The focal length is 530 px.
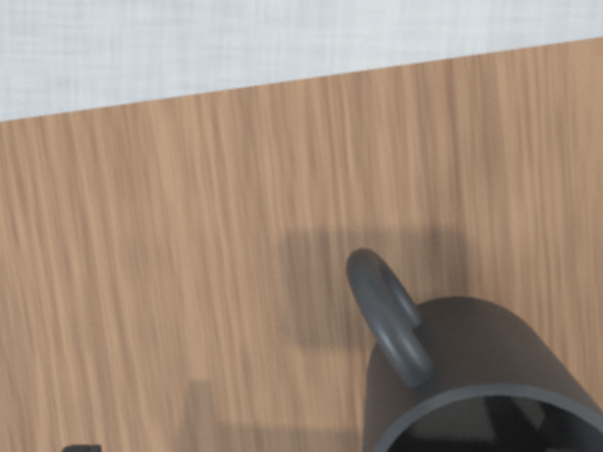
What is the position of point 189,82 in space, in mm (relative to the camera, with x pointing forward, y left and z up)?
(215, 46, 58)

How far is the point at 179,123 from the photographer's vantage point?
21.7cm

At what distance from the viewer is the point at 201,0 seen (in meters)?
0.210

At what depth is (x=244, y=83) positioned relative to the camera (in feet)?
0.694

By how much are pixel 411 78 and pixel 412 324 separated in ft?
0.299

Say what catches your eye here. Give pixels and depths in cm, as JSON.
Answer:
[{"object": "mug", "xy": [464, 368], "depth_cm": 14.3}]

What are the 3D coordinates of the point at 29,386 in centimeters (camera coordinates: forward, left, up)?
(24.5, 12.7, -7.4)

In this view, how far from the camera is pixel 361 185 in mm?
210

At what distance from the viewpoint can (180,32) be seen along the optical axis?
8.37 inches

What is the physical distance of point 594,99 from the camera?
194 millimetres

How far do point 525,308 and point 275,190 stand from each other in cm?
10.7

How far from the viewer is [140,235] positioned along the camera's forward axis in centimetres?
22.7

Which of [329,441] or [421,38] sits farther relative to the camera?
[329,441]

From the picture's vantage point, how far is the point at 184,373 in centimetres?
23.2

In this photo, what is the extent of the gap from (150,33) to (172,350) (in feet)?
0.439

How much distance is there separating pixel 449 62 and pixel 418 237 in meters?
0.067
